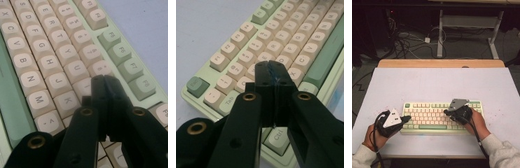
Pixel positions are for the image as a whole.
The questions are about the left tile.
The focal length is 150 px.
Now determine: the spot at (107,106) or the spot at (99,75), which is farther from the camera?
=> the spot at (99,75)
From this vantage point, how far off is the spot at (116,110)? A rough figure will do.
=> 8cm
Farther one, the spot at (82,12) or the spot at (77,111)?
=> the spot at (82,12)
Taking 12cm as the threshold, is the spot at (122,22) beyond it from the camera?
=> yes
